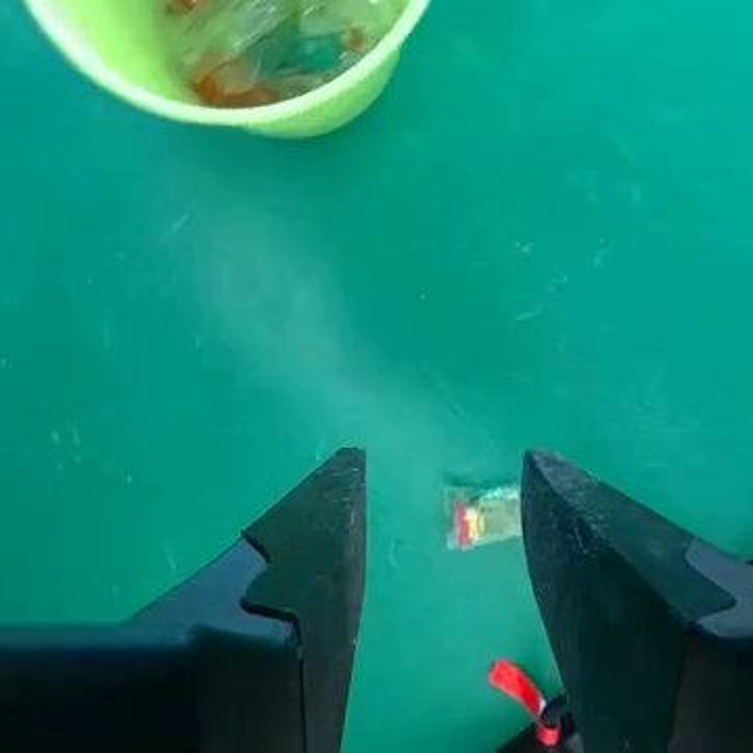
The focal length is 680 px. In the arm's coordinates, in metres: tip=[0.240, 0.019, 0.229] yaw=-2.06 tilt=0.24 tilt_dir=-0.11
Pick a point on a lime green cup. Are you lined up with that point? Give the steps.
Lime green cup: pixel (109, 32)
Going straight down, the gripper lands at: (460, 346)
Gap right in the picture ≈ -0.128 m
Gap up in the picture ≈ 0.123 m
Picture right, in the arm's axes = (cos(yaw), sin(yaw)) = (cos(-2.06), sin(-2.06)) = (-0.470, -0.883)
Picture up, in the arm's axes = (-sin(yaw), cos(yaw)) = (0.883, -0.470)
Move = gap right × picture right + gap up × picture up = -0.128 × (-0.470, -0.883) + 0.123 × (0.883, -0.470) = (0.169, 0.055) m
Target = tip + move = (0.240, 0.019) + (0.169, 0.055) = (0.409, 0.074) m
Distance to move = √(0.169² + 0.055²) = 0.178 m
Lined up (within 0.02 m)? 0.178 ≥ 0.02, so no
